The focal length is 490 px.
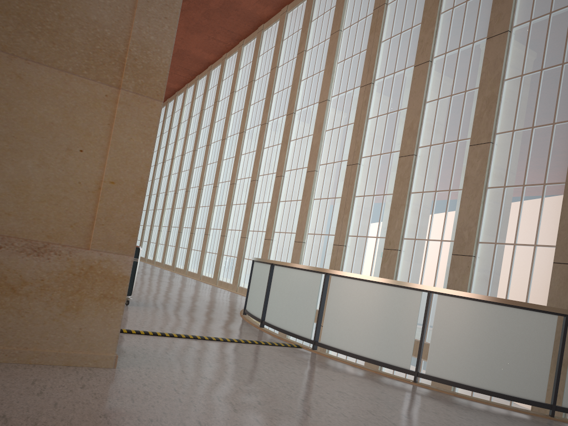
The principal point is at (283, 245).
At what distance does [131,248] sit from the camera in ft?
20.9

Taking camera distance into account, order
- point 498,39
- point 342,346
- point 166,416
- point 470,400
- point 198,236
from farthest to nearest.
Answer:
point 198,236 → point 498,39 → point 342,346 → point 470,400 → point 166,416

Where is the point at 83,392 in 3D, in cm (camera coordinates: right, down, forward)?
(-211, 155, 516)

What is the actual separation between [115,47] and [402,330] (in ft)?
21.7

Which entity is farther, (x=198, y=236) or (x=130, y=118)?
(x=198, y=236)

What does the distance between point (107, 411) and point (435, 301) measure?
13.0 m

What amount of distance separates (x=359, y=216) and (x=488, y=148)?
20.9 feet

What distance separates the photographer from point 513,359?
8.16 m

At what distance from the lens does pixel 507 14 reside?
1515cm

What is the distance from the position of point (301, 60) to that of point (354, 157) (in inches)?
351

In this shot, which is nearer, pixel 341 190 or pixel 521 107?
pixel 521 107

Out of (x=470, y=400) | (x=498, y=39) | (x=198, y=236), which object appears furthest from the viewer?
(x=198, y=236)

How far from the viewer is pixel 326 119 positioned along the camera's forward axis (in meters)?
23.8

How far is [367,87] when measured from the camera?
2100 cm

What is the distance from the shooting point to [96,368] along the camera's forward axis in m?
6.18

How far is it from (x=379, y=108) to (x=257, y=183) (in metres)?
10.9

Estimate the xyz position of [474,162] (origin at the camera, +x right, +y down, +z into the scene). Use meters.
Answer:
(5.93, -2.58, 15.28)

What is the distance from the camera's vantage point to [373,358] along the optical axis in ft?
30.7

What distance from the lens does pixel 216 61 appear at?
133 ft

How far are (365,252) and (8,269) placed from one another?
15139 mm

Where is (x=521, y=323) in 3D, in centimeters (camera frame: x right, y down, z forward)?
(395, 130, 816)

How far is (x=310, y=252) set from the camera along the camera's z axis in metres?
22.9
